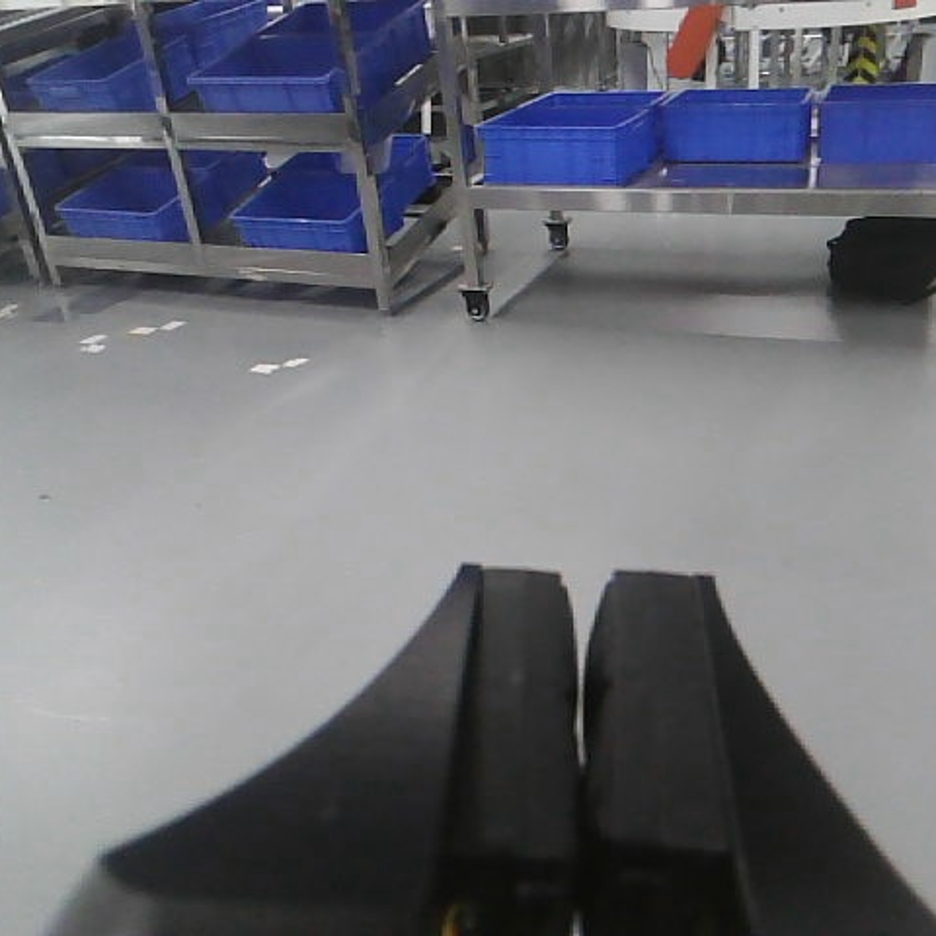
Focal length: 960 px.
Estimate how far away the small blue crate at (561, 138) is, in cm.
272.7
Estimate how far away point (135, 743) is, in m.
1.360
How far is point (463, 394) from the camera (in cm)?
229.9
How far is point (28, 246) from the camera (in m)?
3.208
